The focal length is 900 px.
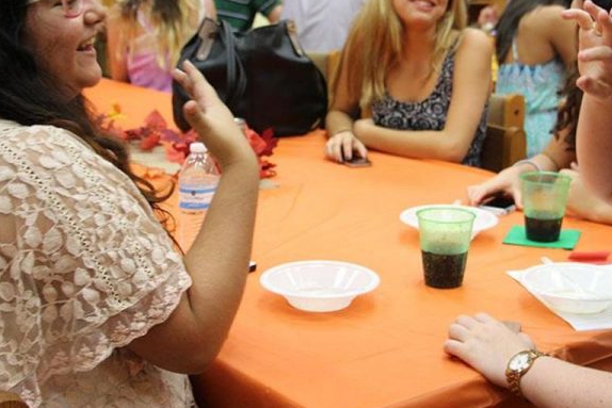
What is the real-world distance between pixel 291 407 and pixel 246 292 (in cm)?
42

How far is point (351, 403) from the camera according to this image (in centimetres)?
122

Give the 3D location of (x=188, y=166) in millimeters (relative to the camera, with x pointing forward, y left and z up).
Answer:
(2102, 272, 87)

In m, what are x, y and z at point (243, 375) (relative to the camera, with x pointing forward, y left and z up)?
(1.33, 0.09, -0.25)

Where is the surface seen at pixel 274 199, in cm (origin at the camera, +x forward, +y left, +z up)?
(225, 8, 1)

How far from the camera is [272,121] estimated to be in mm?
2983

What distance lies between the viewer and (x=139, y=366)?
1310 millimetres

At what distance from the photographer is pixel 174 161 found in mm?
2665

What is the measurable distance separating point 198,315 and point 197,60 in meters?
1.67

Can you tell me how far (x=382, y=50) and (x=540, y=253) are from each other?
1303 mm

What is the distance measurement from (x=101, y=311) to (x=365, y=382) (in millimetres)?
377

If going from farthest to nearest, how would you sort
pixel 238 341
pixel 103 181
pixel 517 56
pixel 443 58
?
pixel 517 56 > pixel 443 58 > pixel 238 341 > pixel 103 181

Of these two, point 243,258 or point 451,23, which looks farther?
point 451,23

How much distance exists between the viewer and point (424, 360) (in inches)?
52.7

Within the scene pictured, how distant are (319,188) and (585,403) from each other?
49.6 inches

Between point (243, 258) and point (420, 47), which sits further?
point (420, 47)

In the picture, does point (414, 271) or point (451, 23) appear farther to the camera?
point (451, 23)

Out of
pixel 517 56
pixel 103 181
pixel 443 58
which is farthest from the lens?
pixel 517 56

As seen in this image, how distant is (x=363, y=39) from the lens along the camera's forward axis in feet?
9.71

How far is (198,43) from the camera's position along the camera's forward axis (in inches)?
111

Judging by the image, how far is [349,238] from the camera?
6.35 ft

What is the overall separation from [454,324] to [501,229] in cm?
63

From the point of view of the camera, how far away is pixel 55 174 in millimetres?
1141
